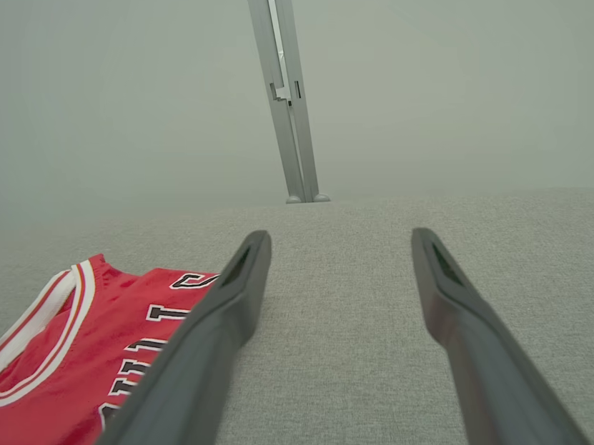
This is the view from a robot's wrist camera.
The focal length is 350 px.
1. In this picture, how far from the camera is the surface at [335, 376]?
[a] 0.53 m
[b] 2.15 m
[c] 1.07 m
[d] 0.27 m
[d] 0.27 m
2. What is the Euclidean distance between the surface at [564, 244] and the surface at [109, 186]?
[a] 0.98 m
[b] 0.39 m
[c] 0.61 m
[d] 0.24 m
[a] 0.98 m
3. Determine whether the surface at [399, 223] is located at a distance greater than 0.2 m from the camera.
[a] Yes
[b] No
[a] Yes
